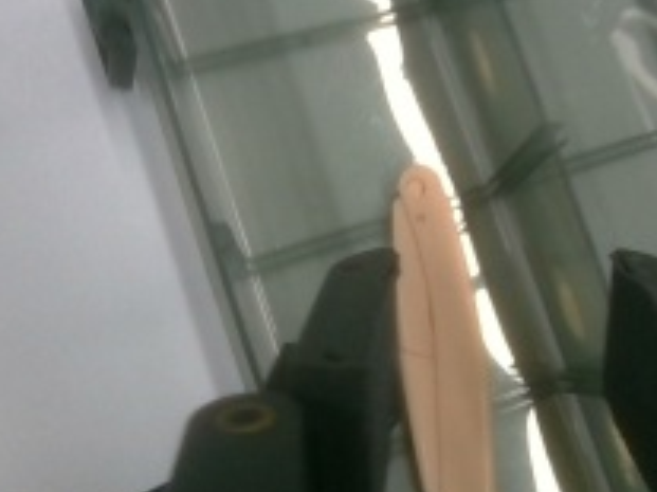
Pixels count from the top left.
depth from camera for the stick Estimated at 14.6 centimetres.
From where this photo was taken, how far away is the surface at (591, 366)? That's 14.7 centimetres.
